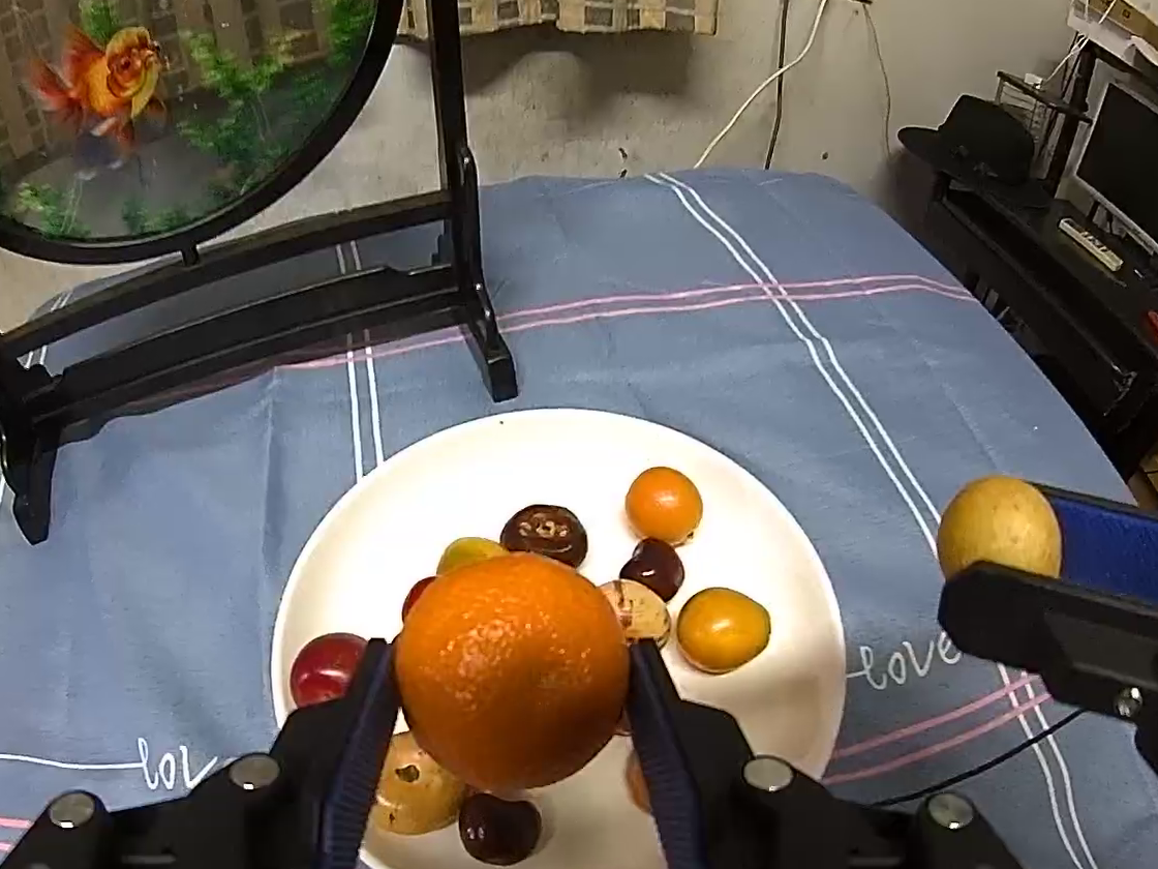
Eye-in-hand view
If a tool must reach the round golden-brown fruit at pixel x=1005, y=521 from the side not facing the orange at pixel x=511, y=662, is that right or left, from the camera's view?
right
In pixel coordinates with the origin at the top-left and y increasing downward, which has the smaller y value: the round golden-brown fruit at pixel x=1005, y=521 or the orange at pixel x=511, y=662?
the round golden-brown fruit
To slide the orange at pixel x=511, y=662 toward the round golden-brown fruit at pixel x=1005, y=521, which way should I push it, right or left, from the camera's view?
right
